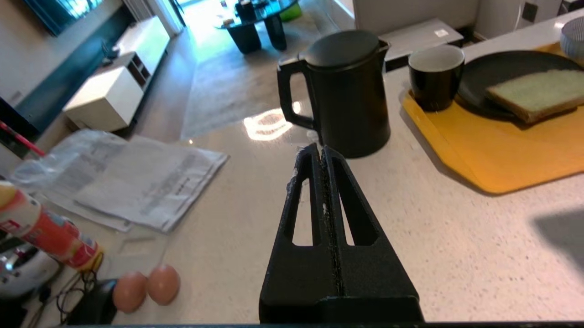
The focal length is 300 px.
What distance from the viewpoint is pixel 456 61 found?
0.537 m

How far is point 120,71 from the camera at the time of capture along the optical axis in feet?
8.881

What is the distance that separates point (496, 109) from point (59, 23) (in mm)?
3719

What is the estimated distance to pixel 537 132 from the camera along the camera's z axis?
475 mm

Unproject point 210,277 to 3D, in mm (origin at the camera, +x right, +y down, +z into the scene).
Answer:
(-133, 179, 477)

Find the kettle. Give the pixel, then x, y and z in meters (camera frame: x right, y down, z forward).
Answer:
(346, 91), at (0.084, -0.119, 0.462)

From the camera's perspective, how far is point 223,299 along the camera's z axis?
17.46 inches

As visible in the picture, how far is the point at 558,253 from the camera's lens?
1.154 feet

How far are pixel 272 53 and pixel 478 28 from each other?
180.9 cm

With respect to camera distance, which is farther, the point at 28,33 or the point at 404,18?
the point at 28,33

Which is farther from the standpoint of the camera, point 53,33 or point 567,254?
point 53,33

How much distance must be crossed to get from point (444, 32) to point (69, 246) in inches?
82.39

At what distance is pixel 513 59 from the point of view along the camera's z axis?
1.912 feet

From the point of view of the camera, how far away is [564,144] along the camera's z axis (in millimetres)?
446

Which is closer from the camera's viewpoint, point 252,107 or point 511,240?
point 511,240

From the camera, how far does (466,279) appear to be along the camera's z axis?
1.184ft

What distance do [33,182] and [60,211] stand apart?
0.293 feet

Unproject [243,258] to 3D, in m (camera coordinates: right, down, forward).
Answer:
(-0.080, 0.149, 0.480)

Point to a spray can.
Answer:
(45, 227)
